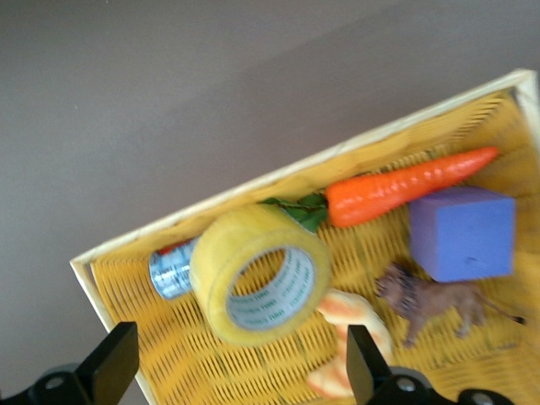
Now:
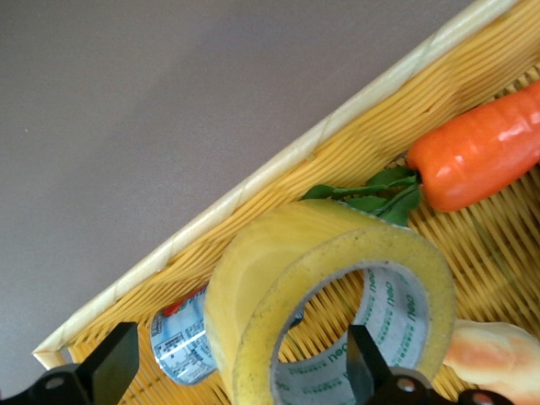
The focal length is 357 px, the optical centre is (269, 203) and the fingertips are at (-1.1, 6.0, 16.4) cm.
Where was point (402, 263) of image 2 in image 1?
[306, 250]
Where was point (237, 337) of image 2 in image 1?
[215, 273]
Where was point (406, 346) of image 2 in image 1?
[300, 295]
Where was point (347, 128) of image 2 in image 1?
[294, 174]
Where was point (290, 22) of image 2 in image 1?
[277, 92]
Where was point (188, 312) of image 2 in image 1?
[176, 255]
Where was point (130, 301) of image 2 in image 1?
[144, 242]
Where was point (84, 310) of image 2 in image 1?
[112, 242]
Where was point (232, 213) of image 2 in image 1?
[220, 204]
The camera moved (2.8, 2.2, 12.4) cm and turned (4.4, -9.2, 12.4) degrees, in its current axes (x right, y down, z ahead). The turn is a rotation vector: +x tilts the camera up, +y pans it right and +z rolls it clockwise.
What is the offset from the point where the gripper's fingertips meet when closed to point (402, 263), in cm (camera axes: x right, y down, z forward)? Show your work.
In image 1: (306, 250)
Lens distortion: small
Corrected for the turn = (306, 250) rotated by (-4.4, 9.2, -12.4) degrees = (379, 264)
Shift in x = 379 - 402 = -23 px
Pixels from centre = 379 - 269 = 110 px
Depth = (focal length × move right - pixels from centre × move ahead) / shift = (357 × 2.8 - 110 × 12.4) / (-23) = (999.6 - 1364) / (-23) = -364.4 / (-23) = 15.8 cm
Right of the camera = (x - centre x) × depth / focal length = (402 - 269) × 15.8 / 357 = 5.9 cm
Down from the camera = (y - centre y) × depth / focal length = (263 - 203) × 15.8 / 357 = 2.7 cm
From the fingertips = (right, down, depth) - fingertips = (5.9, 2.7, 15.8) - (-1.1, 6.0, 16.4) = (7.0, -3.3, -0.6) cm
Would closing now pinch that exact spot? no
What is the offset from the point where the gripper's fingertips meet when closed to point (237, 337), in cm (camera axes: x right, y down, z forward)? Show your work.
In image 1: (215, 273)
Lens distortion: small
Corrected for the turn = (215, 273) rotated by (-4.4, 9.2, -12.4) degrees = (291, 305)
Shift in x = 291 - 237 = 54 px
Pixels from centre = 291 - 269 = 22 px
Depth = (focal length × move right - pixels from centre × move ahead) / shift = (357 × 2.8 - 22 × 12.4) / 54 = (999.6 - 272.8) / 54 = 726.8 / 54 = 13.5 cm
Right of the camera = (x - centre x) × depth / focal length = (237 - 269) × 13.5 / 357 = -1.2 cm
Down from the camera = (y - centre y) × depth / focal length = (337 - 203) × 13.5 / 357 = 5.1 cm
From the fingertips = (right, down, depth) - fingertips = (-1.2, 5.1, 13.5) - (-1.1, 6.0, 16.4) = (-0.1, -0.9, -2.9) cm
Would closing now pinch that exact spot? maybe
